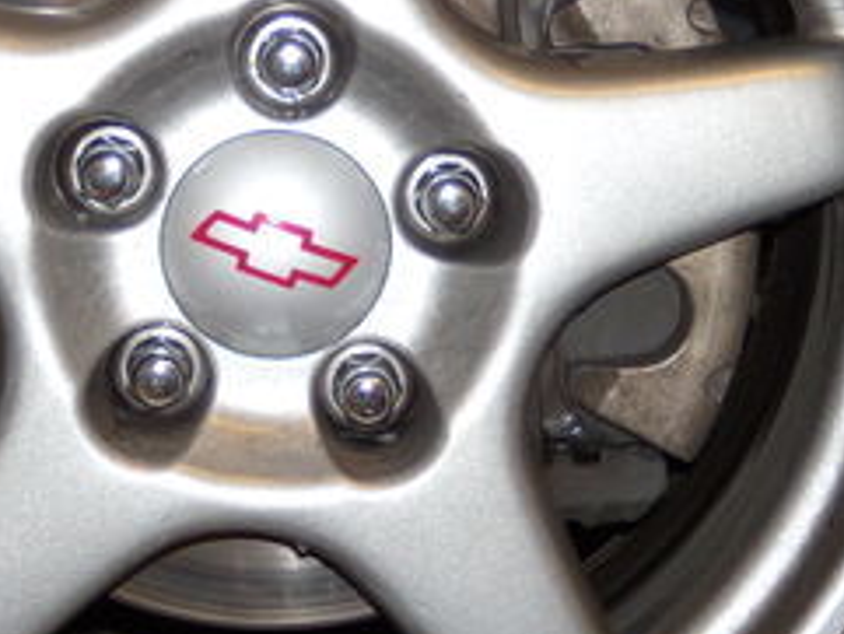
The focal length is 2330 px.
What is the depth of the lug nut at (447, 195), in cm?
78.5
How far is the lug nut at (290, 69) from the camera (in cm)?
78.0
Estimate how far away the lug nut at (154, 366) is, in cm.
79.0
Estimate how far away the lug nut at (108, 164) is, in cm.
78.3
